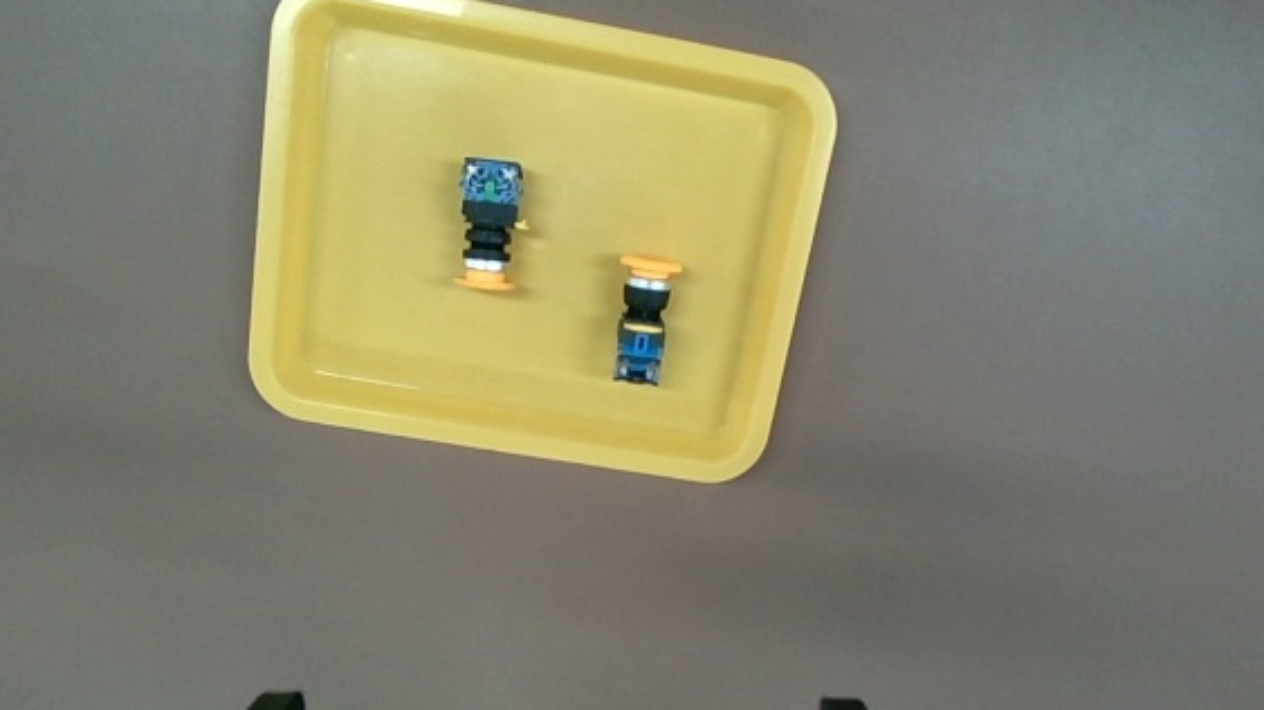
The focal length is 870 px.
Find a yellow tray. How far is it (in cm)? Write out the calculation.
Position in the image: (661, 147)
Endpoints: (262, 186), (801, 284)
Apparent span = √((801 - 262)² + (284 - 186)²) = 548 px
True span ≈ 33.2 cm
Depth = focal length × true span / apparent span = 870 × 33.2 / 548 = 52.7 cm
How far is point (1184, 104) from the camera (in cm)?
54.8
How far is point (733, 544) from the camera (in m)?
0.615
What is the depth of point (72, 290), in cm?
55.3
